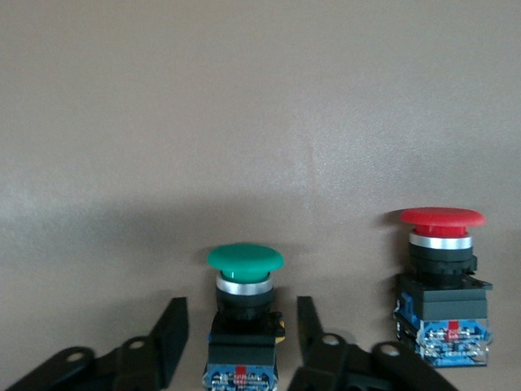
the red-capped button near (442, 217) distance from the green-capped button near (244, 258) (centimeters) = 10
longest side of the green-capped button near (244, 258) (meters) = 0.04
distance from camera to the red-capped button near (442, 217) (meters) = 0.16
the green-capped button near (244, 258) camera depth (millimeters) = 156
